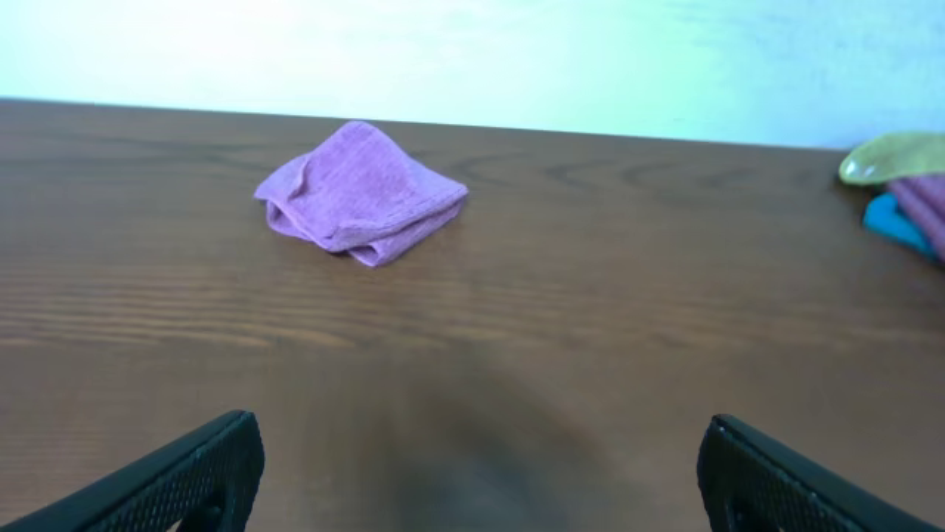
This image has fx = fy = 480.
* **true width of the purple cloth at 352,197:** 14.5 centimeters
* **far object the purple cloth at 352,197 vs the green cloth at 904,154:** The green cloth
